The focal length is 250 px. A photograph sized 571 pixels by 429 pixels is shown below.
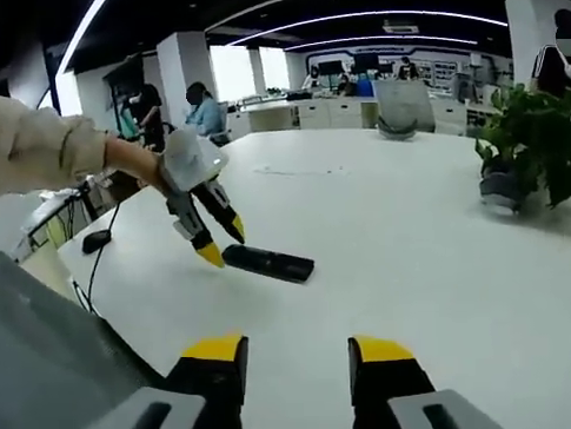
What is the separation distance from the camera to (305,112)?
281.6 cm

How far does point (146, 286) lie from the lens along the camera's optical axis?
1.210ft

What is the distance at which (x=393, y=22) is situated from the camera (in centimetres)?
367.5

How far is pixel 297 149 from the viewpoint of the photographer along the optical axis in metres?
0.925

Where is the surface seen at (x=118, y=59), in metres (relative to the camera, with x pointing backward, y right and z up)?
(-3.073, -3.080, 2.848)

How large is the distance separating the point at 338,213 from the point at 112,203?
275.5 centimetres

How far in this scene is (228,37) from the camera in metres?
4.101

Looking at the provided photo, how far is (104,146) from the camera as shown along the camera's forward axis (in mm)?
255

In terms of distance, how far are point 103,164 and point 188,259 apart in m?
0.229

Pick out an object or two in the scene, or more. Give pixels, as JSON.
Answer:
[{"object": "cream long sleeve", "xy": [13, 143]}]

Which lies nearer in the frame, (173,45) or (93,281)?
(93,281)

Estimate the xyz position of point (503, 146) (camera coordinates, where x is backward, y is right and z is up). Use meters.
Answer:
(-0.375, 0.479, 0.159)

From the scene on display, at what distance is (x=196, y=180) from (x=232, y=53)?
219.51 inches

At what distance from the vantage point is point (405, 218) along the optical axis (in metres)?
0.418

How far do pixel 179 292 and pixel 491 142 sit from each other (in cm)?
70.9

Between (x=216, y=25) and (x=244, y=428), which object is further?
(x=216, y=25)

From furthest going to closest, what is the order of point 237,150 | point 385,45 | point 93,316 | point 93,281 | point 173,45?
point 385,45 > point 173,45 > point 237,150 > point 93,281 > point 93,316

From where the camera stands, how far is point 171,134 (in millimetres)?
270
